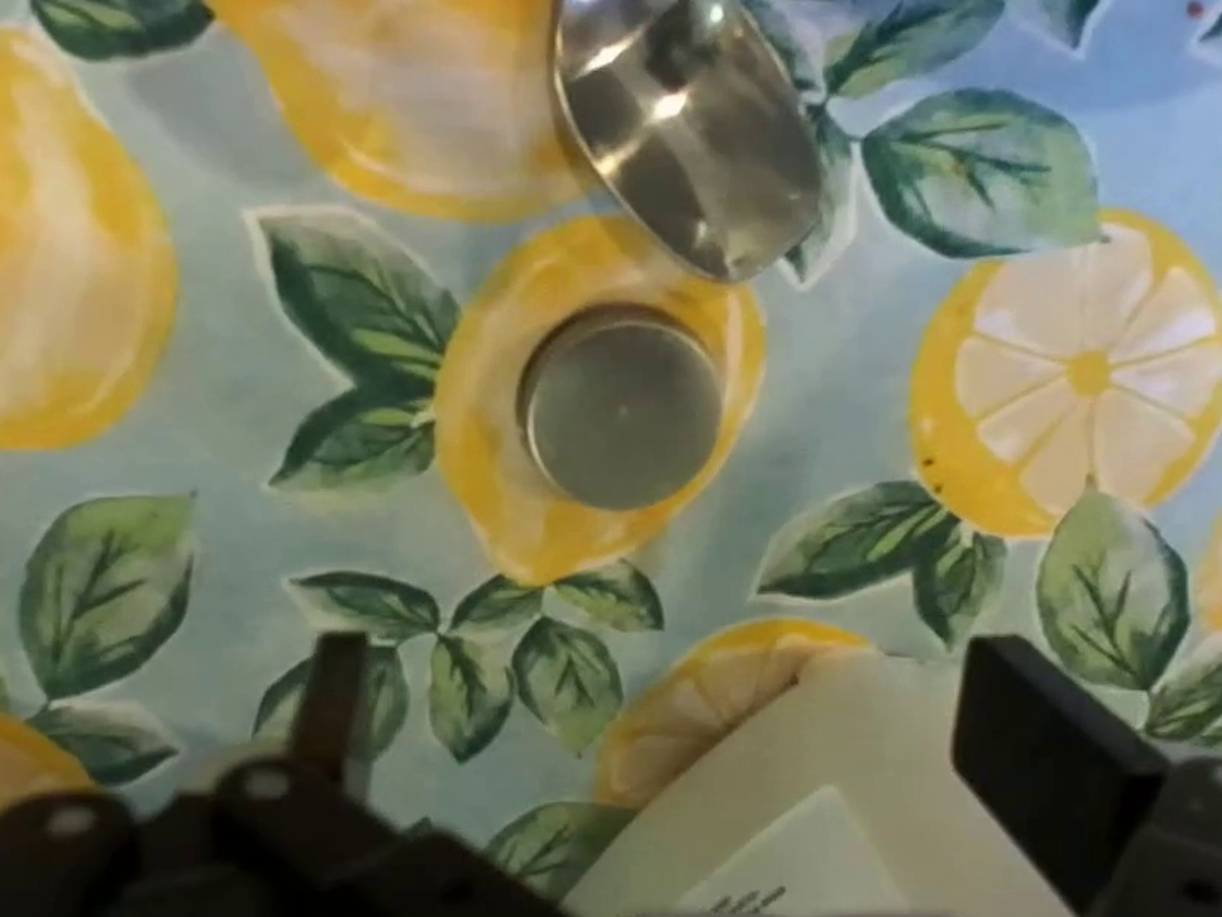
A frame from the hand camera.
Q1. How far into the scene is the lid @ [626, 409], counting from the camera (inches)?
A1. 9.0

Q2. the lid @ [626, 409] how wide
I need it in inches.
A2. 1.7

